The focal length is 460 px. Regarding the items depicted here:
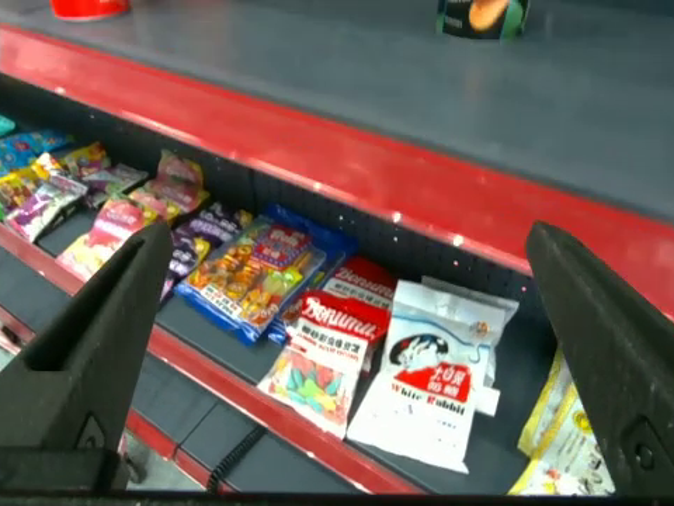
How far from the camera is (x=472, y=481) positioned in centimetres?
52.7

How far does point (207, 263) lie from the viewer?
709 millimetres

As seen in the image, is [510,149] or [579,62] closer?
[510,149]

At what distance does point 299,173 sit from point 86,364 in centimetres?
21.1

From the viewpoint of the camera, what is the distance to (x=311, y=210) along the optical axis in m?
0.782

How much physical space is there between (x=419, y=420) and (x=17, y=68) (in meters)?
0.541

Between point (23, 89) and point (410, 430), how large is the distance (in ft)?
3.704

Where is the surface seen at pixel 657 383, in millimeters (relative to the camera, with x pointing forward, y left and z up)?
(77, -52, -21)

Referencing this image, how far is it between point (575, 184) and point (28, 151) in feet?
3.587

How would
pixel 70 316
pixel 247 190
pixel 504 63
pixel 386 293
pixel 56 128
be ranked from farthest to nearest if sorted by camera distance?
pixel 56 128 → pixel 247 190 → pixel 386 293 → pixel 504 63 → pixel 70 316

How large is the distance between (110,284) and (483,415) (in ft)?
1.871

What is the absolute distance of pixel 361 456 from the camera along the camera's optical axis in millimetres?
550

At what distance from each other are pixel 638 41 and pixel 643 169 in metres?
0.196

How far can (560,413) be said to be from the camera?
562mm

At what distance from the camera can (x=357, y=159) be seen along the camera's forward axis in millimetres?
257

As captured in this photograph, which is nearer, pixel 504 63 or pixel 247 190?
pixel 504 63

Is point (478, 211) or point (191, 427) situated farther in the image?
point (191, 427)

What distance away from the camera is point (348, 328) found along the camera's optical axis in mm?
613

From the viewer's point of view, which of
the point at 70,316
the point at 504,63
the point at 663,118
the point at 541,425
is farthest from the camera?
the point at 541,425

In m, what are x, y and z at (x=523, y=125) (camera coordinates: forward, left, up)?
(0.259, -0.102, 0.069)

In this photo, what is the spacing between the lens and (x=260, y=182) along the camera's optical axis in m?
0.807

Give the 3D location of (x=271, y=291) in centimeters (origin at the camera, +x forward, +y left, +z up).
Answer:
(67.3, 9.5, -5.8)

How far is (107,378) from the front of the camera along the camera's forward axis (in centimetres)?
8.5
